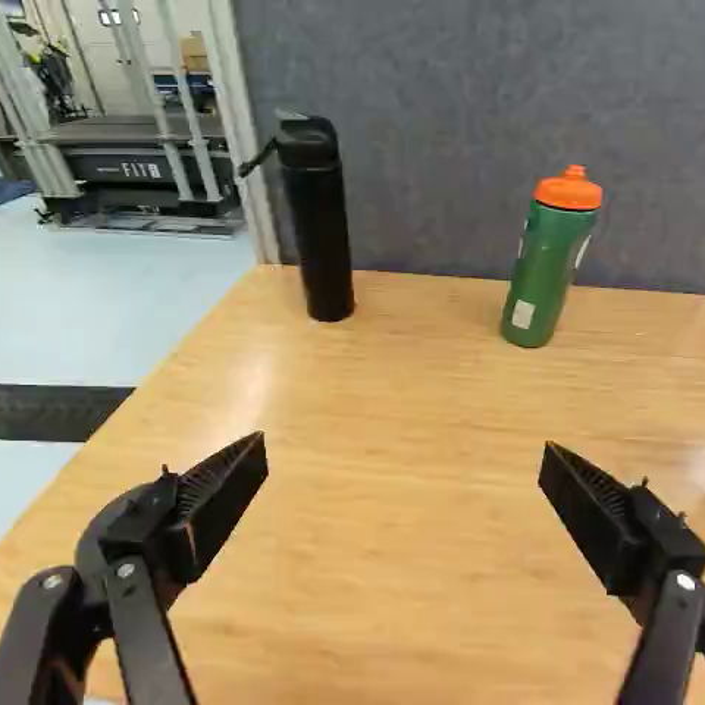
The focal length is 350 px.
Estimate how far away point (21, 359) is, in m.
1.400
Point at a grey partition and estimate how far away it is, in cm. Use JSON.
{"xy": [420, 119], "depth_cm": 50.0}
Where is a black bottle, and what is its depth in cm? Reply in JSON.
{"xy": [315, 221], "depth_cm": 41.2}
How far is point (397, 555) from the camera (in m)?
0.275
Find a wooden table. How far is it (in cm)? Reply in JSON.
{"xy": [391, 558], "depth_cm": 27.3}
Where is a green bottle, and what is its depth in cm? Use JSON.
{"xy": [552, 270], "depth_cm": 39.3}
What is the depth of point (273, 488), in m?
0.314
